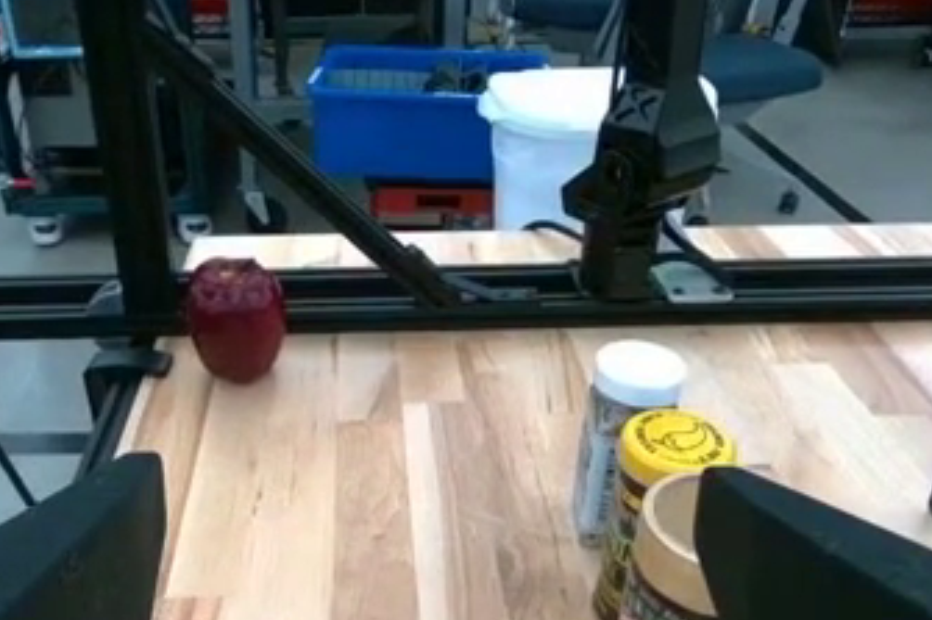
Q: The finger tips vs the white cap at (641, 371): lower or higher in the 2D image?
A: The finger tips are lower in the 2D image.
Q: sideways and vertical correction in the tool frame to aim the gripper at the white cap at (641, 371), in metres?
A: It's 0.132 metres right and 0.114 metres down in the gripper's frame.
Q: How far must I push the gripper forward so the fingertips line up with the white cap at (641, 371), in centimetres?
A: 32.1 centimetres ahead.
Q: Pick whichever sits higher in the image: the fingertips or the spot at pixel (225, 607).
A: In the image, the fingertips appear higher than the spot at pixel (225, 607).
